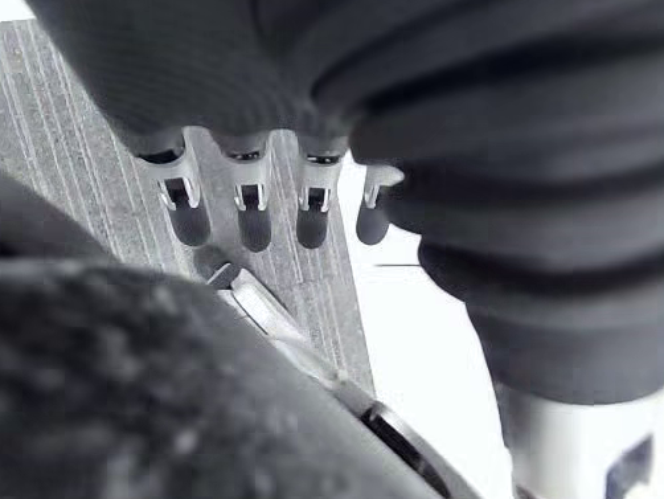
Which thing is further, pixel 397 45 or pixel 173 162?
pixel 173 162

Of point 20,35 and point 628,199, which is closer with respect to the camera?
point 628,199

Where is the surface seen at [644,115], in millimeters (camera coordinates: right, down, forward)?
(27, -12, 36)

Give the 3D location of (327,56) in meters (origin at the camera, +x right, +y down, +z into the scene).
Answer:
(0.000, -0.024, 0.052)

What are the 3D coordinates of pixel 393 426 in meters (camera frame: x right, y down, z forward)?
(0.016, 0.047, 0.102)

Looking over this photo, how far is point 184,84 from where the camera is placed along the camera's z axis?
0.07 m

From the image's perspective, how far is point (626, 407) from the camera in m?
0.05

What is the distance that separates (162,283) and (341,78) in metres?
0.04

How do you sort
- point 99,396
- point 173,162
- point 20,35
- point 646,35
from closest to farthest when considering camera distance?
point 646,35 → point 99,396 → point 173,162 → point 20,35

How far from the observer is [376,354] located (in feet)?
2.31

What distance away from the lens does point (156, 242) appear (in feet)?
1.85

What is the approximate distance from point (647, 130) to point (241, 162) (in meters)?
0.14

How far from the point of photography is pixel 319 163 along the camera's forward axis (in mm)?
153

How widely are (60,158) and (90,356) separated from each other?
58.1 cm

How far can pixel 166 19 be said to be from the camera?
5.5 cm

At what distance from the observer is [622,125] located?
3.7 cm

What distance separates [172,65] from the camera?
0.218 feet

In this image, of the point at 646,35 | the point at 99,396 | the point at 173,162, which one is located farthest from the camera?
the point at 173,162

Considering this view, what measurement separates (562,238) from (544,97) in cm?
1.5

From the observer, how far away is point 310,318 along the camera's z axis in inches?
25.77

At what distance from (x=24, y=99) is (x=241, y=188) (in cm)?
50.5

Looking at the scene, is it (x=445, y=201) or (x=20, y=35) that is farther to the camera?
(x=20, y=35)

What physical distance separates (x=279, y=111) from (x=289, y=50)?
0.03m
